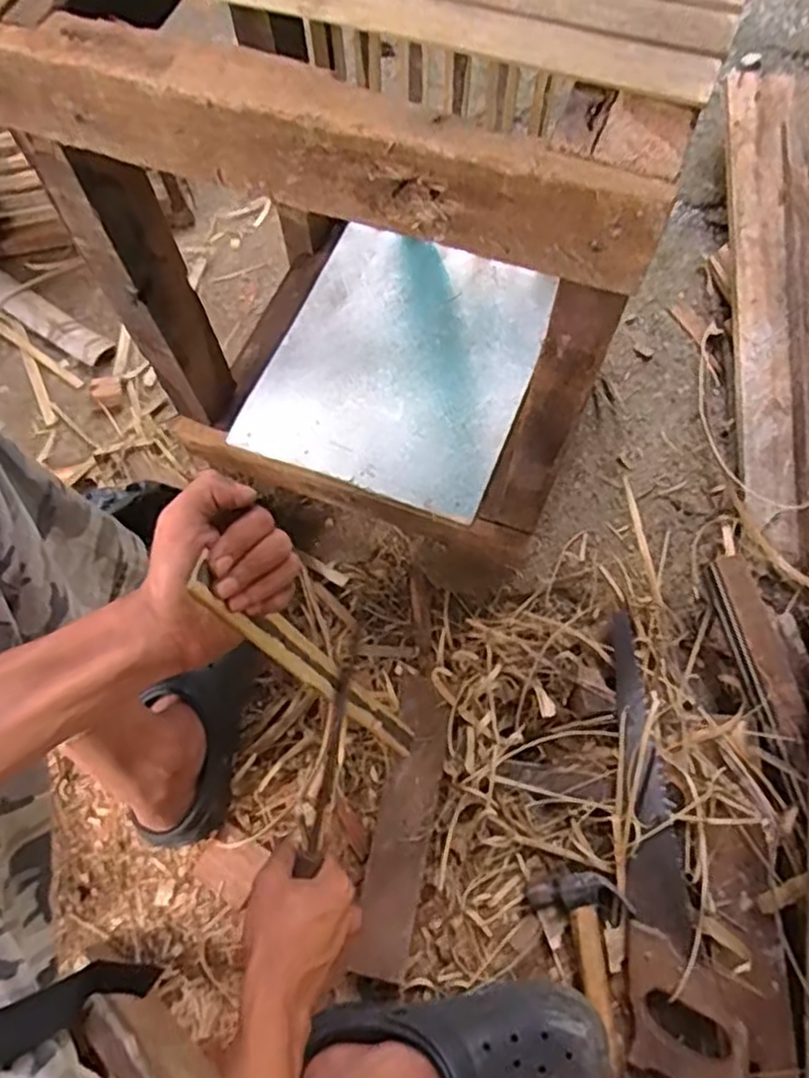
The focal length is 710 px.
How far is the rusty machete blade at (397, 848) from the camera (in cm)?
71.1
